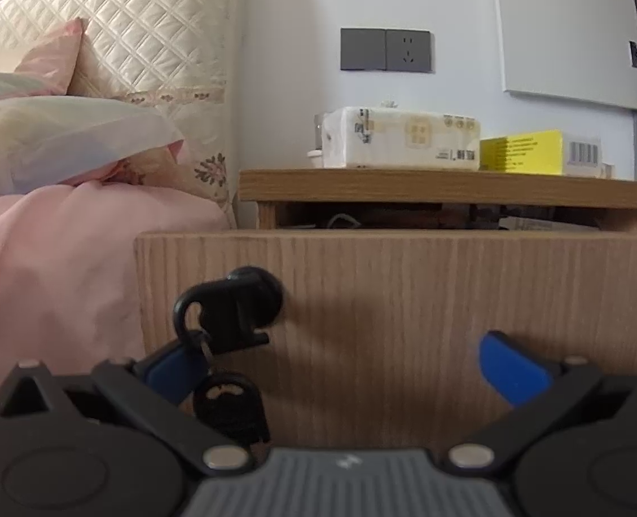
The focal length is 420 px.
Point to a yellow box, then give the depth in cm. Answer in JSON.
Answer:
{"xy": [522, 153], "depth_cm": 34.3}

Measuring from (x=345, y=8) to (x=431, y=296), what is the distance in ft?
2.345

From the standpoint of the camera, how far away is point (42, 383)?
0.076m

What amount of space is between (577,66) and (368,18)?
41.9cm

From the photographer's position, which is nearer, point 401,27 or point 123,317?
point 123,317

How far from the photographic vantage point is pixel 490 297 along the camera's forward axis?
13.8cm

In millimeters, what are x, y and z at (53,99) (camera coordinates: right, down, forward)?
(-295, -168, 367)

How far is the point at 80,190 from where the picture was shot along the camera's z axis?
1.095 feet

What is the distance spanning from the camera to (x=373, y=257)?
13.8 cm

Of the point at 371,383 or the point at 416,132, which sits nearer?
the point at 371,383

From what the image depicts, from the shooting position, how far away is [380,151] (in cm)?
33.8

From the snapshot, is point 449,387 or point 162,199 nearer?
point 449,387

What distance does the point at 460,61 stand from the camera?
0.675 meters

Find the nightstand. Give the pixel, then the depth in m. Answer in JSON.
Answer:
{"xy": [455, 189], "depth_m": 0.294}

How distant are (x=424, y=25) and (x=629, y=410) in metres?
0.773

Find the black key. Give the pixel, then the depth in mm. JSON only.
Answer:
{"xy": [237, 308], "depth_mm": 130}

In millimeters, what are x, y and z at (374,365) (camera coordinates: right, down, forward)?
(20, 39, 147)

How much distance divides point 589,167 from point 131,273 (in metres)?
0.391

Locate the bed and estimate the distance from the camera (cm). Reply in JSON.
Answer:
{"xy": [17, 268], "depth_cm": 19.3}

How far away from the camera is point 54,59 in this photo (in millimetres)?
542

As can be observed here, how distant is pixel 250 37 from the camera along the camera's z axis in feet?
2.283

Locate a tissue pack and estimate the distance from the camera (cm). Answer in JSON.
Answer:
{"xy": [401, 138], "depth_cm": 33.9}
